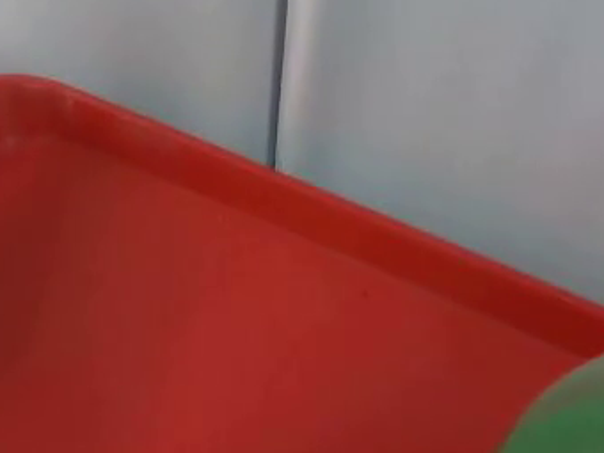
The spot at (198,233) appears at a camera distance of 32.5 cm.
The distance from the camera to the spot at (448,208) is 31.4 cm.
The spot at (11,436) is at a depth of 28.0 cm.
